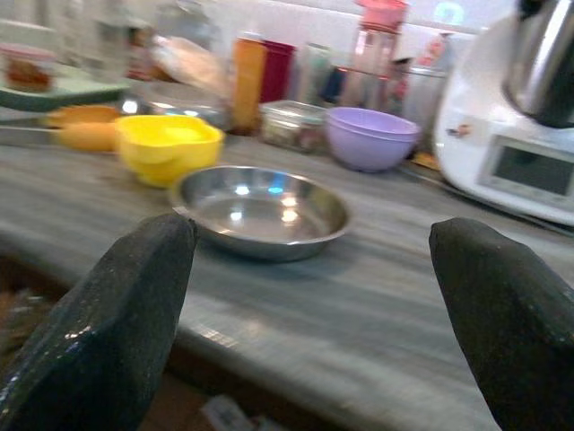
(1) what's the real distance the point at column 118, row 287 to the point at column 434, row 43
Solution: roughly 31 inches
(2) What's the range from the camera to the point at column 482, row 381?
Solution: Somewhere near 3 inches.
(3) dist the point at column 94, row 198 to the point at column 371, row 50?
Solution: The distance is about 20 inches.
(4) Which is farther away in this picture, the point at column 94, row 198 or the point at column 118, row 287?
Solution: The point at column 94, row 198 is deeper.
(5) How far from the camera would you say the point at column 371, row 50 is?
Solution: Its depth is about 25 inches.
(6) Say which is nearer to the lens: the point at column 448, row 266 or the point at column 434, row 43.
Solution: It looks like the point at column 448, row 266 is nearer.
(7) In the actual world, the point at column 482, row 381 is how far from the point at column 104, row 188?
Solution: Estimated: 14 inches.
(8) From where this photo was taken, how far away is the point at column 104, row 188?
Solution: Roughly 14 inches.
